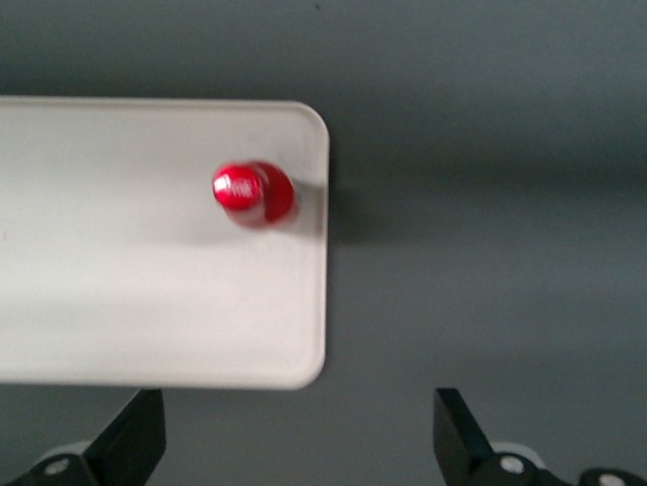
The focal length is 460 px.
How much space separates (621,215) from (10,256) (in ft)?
1.928

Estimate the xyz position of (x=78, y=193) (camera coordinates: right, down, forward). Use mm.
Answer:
(-231, -47, 428)

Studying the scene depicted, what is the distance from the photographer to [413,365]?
0.444 meters

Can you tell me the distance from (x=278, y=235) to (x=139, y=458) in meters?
0.318

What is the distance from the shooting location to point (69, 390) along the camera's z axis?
43.8 cm

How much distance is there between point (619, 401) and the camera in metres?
0.450

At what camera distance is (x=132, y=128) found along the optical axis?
0.426 metres

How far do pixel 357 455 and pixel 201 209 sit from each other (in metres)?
0.283

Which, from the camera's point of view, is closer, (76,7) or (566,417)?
(76,7)

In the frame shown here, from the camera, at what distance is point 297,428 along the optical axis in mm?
445

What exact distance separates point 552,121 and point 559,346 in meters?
0.218

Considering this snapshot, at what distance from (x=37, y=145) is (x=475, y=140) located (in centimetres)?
41.3

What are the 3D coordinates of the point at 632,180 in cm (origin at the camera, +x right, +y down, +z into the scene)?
(29.8, -6.1, 43.8)

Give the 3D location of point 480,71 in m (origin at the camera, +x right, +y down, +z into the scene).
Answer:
(0.148, -0.162, 0.430)

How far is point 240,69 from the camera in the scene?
425 mm

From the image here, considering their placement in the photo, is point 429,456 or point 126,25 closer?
point 126,25

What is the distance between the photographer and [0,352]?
43.4 centimetres

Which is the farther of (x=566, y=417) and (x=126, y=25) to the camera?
(x=566, y=417)

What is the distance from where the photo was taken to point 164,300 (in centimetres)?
43.4

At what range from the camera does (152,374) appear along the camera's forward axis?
0.437 metres

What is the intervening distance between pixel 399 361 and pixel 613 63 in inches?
13.83
